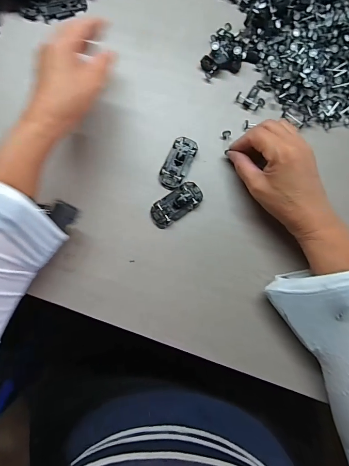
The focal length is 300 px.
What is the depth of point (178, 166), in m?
0.36
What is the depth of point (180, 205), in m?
0.35
